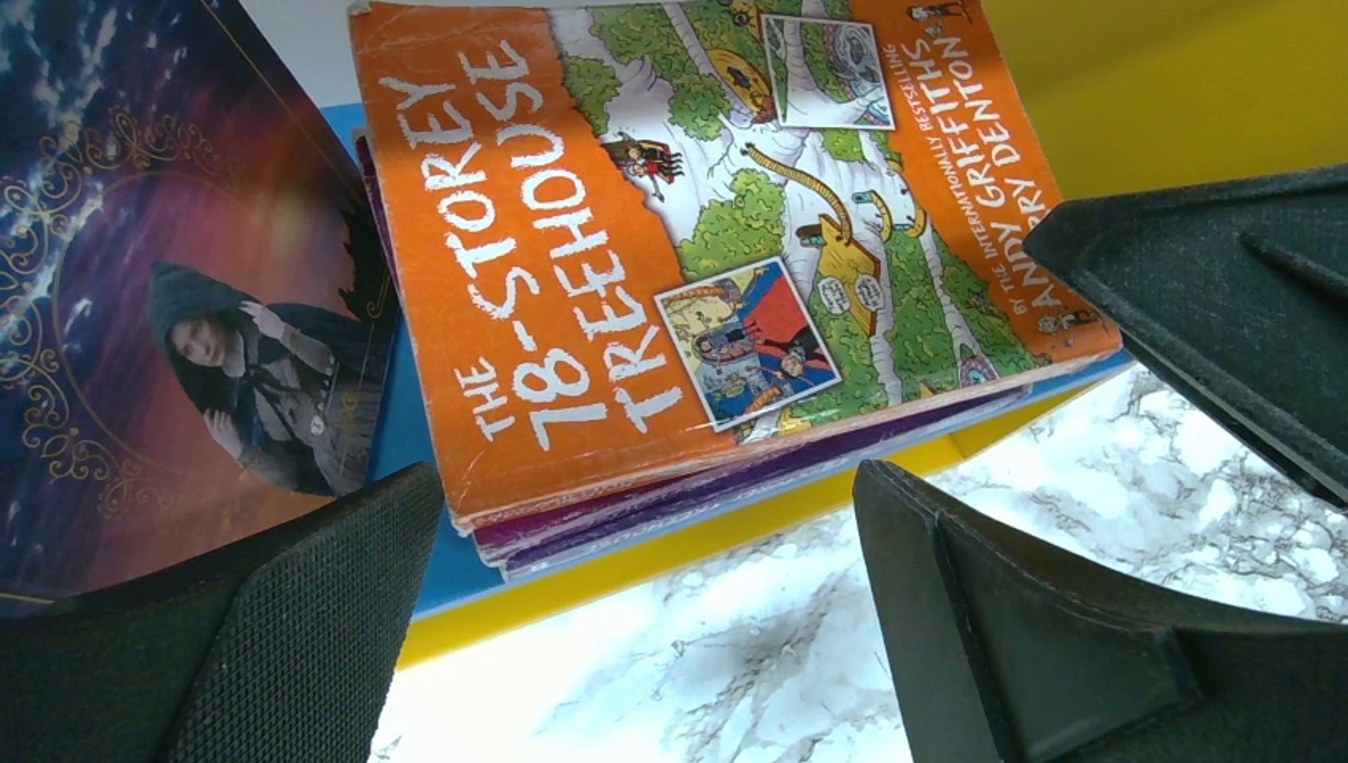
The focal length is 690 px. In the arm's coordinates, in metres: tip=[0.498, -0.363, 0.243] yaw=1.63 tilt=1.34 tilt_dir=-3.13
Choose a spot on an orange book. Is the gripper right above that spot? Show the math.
Orange book: at (717, 189)
Where the gripper would land: (620, 533)
Offset right in the picture: about 0.018 m
Offset up in the picture: about 0.082 m
Picture right, in the arm's axes = (cos(yaw), sin(yaw)) = (cos(1.63), sin(1.63)) = (-0.059, 0.998)
Picture up, in the arm's axes = (-sin(yaw), cos(yaw)) = (-0.998, -0.059)
Move = offset right * picture right + offset up * picture up = 0.018 * (-0.059, 0.998) + 0.082 * (-0.998, -0.059) = (-0.083, 0.013) m
Target = tip + move = (0.498, -0.363) + (-0.083, 0.013) = (0.415, -0.350) m
Distance to move = sqrt((-0.083)^2 + 0.013^2) = 0.084 m
Lined up (within 0.02 m)? 0.084 >= 0.02, so no
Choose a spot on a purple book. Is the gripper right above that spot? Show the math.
Purple book: at (714, 491)
Where the gripper would land: (620, 533)
Offset right in the picture: about 0.028 m
Offset up in the picture: about 0.014 m
Picture right, in the arm's axes = (cos(yaw), sin(yaw)) = (cos(1.63), sin(1.63)) = (-0.059, 0.998)
Picture up, in the arm's axes = (-sin(yaw), cos(yaw)) = (-0.998, -0.059)
Move = offset right * picture right + offset up * picture up = 0.028 * (-0.059, 0.998) + 0.014 * (-0.998, -0.059) = (-0.016, 0.027) m
Target = tip + move = (0.498, -0.363) + (-0.016, 0.027) = (0.482, -0.336) m
Distance to move = sqrt((-0.016)^2 + 0.027^2) = 0.031 m
Lined up (within 0.02 m)? 0.031 >= 0.02, so no
